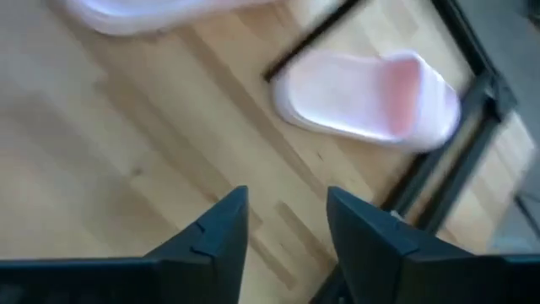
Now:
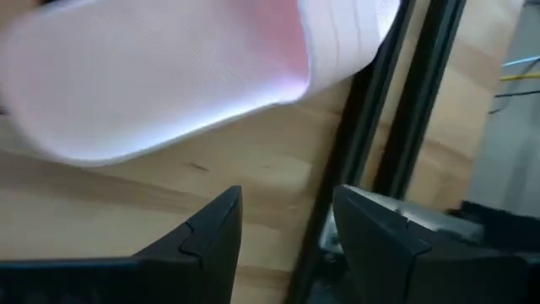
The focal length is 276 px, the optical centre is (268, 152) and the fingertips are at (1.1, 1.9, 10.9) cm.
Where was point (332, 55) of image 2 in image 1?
[423, 125]
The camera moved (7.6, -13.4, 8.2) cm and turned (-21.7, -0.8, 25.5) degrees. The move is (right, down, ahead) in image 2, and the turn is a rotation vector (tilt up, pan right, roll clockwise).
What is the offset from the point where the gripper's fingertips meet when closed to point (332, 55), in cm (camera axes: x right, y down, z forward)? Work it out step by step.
In image 1: (423, 125)
Lens distortion: small
Without the rotation = (423, 125) rotated by (21.7, 0.8, -25.5) degrees = (398, -70)
Parallax in y = -70 - 55 = -125 px
Pixels from centre = -70 - 152 = -222 px
Depth = (focal length × move down - pixels from centre × move ahead) / parallax = (276 × (-13.4) - (-222) × 8.2) / (-125) = (-3698.4 - (-1820.4)) / (-125) = -1878 / (-125) = 15.0 cm
Right of the camera = (x - centre x) × depth / focal length = (332 - 268) × 15.0 / 276 = 3.5 cm
Down from the camera = (y - centre y) × depth / focal length = (55 - 152) × 15.0 / 276 = -5.3 cm
From the fingertips = (right, down, depth) - fingertips = (3.5, -5.3, 15.0) - (1.1, 1.9, 10.9) = (2.4, -7.2, 4.1) cm
Between the fingers? no
